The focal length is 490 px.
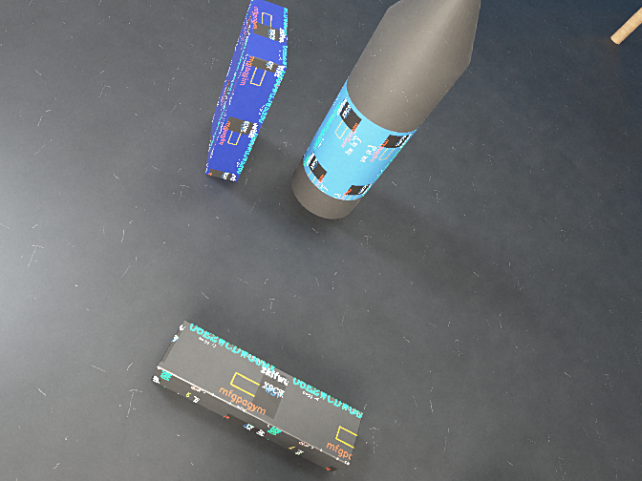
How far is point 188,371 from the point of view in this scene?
39.9cm

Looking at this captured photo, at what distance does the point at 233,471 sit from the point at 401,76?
0.367m

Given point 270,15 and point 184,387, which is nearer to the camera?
point 184,387

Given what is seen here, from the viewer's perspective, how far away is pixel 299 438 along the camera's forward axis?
0.409 metres

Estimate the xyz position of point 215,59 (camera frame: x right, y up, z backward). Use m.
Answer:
(-0.145, 0.248, -0.669)

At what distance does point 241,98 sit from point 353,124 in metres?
0.113

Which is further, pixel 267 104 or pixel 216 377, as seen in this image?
pixel 267 104

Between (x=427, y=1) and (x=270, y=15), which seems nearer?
(x=427, y=1)

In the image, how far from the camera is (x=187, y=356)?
0.405 m

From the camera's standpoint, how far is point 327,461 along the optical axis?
1.397 feet

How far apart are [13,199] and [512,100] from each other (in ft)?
2.756

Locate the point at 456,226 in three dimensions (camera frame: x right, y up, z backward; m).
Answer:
(0.185, 0.019, -0.688)

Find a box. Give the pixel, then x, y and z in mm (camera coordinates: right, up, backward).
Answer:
(259,397), at (-52, -132, -413)

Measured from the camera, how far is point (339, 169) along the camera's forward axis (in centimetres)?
53.2

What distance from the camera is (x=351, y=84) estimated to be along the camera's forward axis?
0.480 metres

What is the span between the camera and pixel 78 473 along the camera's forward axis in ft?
1.194

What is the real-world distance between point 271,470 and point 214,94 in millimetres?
451

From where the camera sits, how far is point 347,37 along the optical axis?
32.62 inches
